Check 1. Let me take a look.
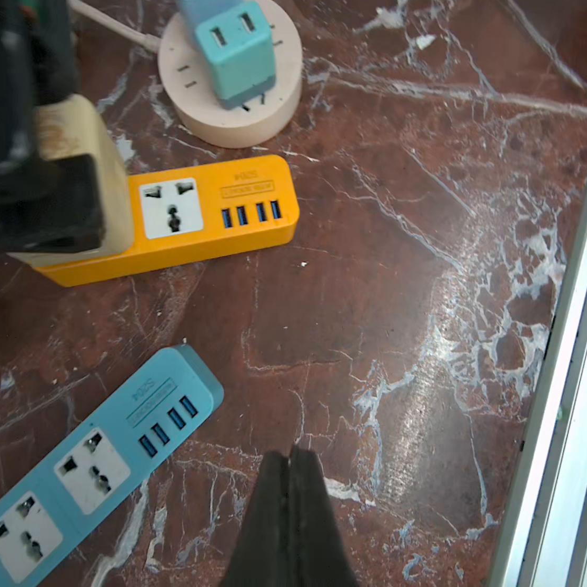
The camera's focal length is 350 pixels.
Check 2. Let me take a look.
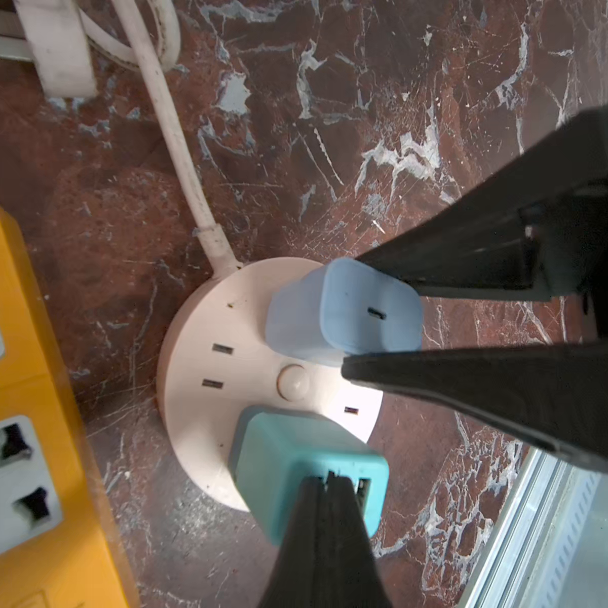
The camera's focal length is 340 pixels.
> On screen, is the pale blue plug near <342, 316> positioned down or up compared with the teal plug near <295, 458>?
up
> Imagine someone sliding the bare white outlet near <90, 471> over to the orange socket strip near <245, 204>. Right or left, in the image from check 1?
right
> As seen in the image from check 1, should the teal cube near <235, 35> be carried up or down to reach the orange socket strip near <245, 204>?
down
